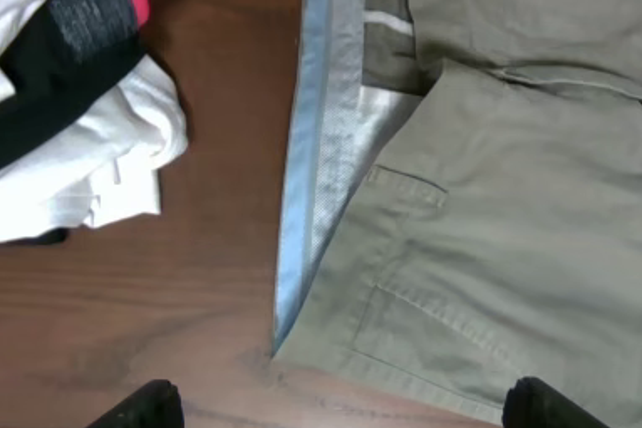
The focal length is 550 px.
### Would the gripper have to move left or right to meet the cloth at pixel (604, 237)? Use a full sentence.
The cloth at pixel (604, 237) lies to the gripper's right.

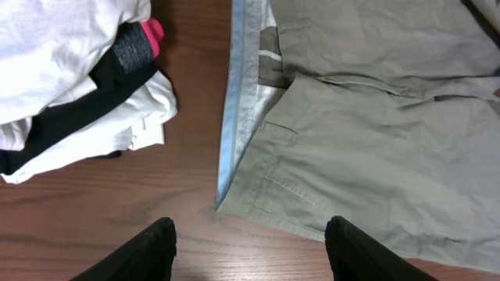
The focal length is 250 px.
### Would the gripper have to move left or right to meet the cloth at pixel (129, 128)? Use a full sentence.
The cloth at pixel (129, 128) lies to the gripper's left.

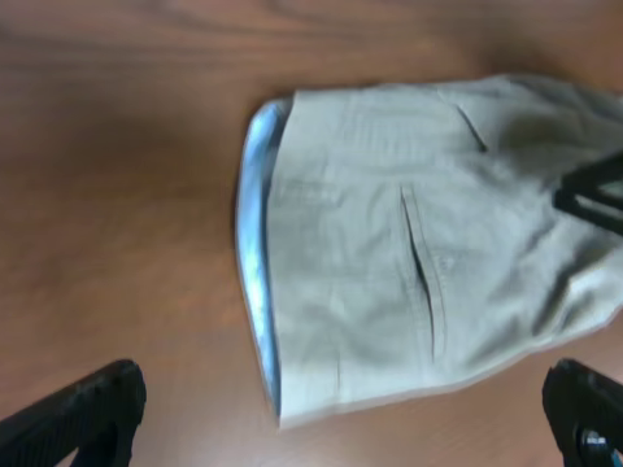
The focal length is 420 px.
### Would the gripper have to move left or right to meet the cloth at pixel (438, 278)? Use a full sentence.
The cloth at pixel (438, 278) lies to the gripper's right.

